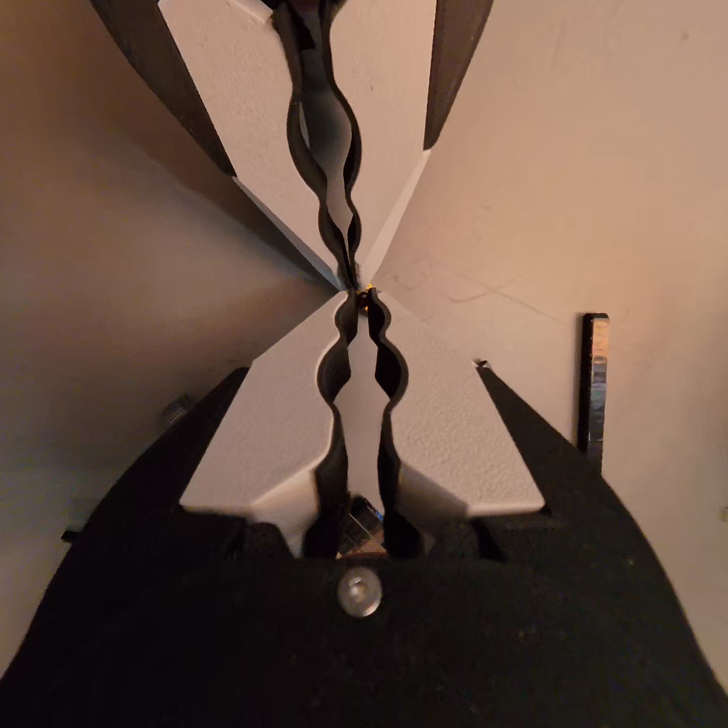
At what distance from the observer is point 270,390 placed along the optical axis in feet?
0.289

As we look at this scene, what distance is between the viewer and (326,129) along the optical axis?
15.3cm

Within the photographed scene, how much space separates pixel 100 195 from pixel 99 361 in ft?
0.231

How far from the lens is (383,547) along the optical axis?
18.3 cm

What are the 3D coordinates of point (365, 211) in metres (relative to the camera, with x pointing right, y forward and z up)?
(0.001, 0.117, 0.050)

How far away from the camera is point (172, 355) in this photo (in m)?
0.166

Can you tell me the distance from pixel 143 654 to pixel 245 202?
153mm

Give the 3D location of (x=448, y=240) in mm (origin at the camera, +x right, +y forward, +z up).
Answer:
(38, 165, 57)

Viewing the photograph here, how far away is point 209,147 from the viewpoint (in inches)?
3.95

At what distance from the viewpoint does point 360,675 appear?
4.6 centimetres

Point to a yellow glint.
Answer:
(364,293)

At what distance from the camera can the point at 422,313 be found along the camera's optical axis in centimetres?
17.1

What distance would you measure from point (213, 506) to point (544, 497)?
2.24 inches

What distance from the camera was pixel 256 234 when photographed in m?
0.159

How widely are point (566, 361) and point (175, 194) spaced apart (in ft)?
0.630
